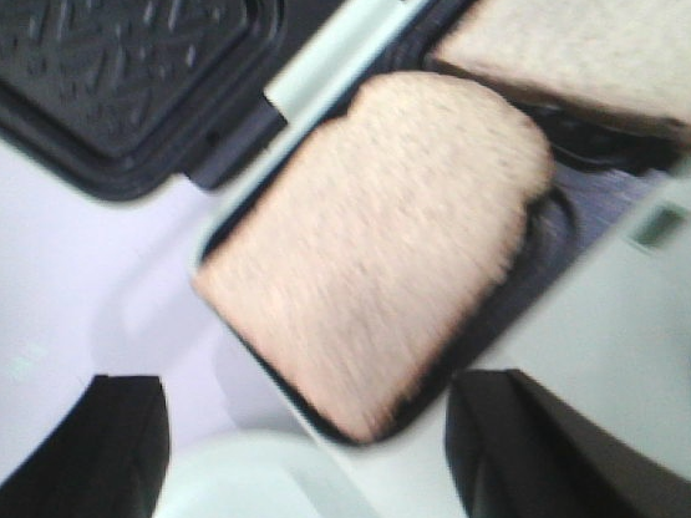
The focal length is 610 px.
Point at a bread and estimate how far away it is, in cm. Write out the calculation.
Position in the image: (387, 228)
Edges: (276, 369), (502, 99)
Span in the image = √((502 − 276)² + (369 − 99)²) = 352 px
Actual span ≈ 13.2 cm
Distance = focal length × actual span ÷ span in the image = 610 × 13.2 ÷ 352 = 22.9 cm
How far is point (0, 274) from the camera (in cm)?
45.0
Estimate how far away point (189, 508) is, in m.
0.297
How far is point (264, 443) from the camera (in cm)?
28.2
